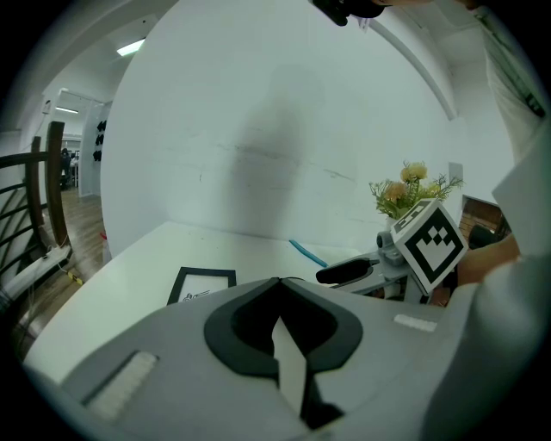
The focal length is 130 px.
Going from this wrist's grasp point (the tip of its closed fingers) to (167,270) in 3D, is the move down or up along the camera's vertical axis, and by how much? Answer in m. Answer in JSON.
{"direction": "down", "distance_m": 0.049}

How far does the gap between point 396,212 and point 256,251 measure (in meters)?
0.357

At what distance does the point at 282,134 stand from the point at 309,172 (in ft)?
0.498

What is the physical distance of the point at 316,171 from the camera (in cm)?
42.4

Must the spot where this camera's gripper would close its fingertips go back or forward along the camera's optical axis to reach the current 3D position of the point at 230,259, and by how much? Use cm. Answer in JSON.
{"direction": "forward", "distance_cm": 19.2}

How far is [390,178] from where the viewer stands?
48.3cm

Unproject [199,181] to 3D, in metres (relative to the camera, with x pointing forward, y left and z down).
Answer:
(0.370, 0.248, -0.119)

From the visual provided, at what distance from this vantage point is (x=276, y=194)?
425 mm

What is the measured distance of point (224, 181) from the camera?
0.384 metres

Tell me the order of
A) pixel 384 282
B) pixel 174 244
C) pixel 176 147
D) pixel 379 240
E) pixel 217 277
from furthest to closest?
pixel 176 147 > pixel 174 244 > pixel 217 277 > pixel 379 240 > pixel 384 282

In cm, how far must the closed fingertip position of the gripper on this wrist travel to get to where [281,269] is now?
22.4

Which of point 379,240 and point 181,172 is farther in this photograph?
point 181,172

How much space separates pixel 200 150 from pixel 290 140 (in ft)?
0.940

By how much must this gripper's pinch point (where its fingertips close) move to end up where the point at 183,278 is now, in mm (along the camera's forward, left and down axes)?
(85, 178, 56)

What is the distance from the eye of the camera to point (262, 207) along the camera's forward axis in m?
0.429

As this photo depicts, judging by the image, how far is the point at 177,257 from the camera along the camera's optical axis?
0.245 meters

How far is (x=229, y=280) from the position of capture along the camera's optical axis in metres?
0.231

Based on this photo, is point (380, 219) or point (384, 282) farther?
point (380, 219)

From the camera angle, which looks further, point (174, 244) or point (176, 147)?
point (176, 147)

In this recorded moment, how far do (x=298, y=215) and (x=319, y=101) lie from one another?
418 millimetres

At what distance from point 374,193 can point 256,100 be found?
42.9 cm

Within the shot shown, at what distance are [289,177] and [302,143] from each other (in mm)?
121

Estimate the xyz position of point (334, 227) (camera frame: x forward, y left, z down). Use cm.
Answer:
(50.1, -23.1, 3.7)

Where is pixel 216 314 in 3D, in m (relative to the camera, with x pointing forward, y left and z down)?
(0.056, 0.032, 0.051)

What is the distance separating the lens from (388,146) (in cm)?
43.4

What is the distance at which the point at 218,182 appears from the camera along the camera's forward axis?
38.1 cm

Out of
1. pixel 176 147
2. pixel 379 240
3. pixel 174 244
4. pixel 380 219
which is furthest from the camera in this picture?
pixel 380 219
